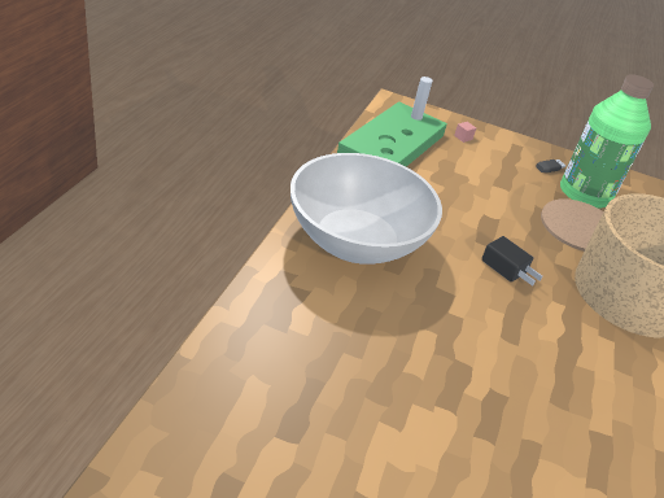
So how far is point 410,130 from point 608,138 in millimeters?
228
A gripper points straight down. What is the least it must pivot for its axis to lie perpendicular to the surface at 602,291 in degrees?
88
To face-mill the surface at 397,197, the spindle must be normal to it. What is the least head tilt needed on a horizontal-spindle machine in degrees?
36
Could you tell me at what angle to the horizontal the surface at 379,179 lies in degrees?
61
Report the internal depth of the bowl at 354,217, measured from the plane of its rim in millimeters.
48
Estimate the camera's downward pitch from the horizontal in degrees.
40
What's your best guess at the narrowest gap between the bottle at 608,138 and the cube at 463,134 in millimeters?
123
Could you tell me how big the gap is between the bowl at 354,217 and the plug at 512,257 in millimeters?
63
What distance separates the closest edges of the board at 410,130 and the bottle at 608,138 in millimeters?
157
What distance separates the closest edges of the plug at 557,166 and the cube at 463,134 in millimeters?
87
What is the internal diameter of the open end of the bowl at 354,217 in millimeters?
140
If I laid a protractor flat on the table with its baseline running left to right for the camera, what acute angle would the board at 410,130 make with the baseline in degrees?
56
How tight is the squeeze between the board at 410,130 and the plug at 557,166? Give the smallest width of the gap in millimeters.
122
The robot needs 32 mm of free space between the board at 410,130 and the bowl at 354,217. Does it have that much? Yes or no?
yes
